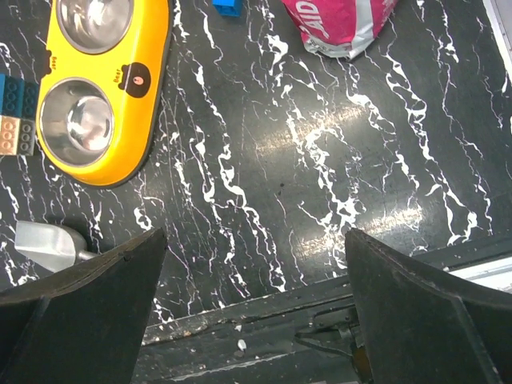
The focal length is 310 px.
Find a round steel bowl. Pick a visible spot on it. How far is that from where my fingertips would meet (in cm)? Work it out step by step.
Where the fingertips would meet: at (253, 237), depth ≈ 14.9 cm
Round steel bowl: at (77, 115), depth ≈ 52.4 cm
Forward = object depth - fingertip depth = 52.4 - 14.9 = 37.5 cm
Right of the fingertips ≈ -30.1 cm
Down from the fingertips ≈ -15.4 cm
Straight-line distance = √(forward² + right² + down²) = √(37.5² + (-30.1)² + (-15.4)²) = 50.5 cm
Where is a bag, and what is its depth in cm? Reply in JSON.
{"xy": [338, 28], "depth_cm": 35.4}
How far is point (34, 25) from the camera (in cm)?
53.9
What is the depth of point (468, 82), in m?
0.405
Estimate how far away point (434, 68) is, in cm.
41.2
